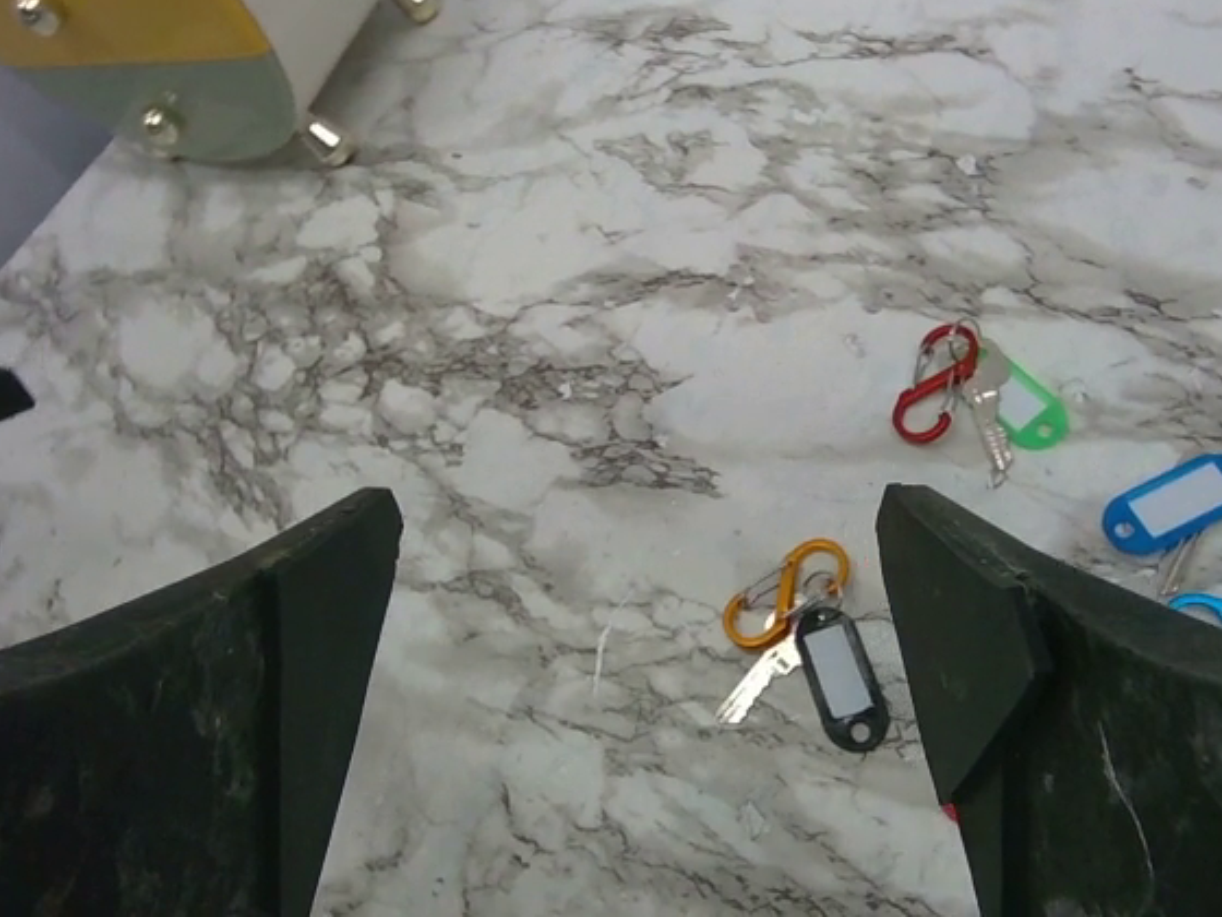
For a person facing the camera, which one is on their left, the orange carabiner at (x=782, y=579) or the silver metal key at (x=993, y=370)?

The silver metal key

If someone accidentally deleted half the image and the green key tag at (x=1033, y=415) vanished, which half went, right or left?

Right

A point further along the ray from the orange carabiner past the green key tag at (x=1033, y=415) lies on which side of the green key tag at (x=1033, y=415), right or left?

Right

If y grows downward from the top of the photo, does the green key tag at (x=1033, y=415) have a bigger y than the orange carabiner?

No

